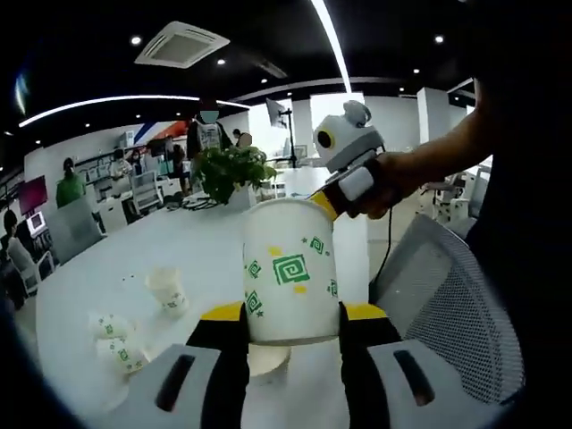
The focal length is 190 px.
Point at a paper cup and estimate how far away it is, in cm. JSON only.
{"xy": [290, 286], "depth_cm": 8.6}
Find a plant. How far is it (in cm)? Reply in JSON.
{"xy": [225, 170], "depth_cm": 72.0}
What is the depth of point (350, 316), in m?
0.081
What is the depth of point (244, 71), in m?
3.449
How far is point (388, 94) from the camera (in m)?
4.248
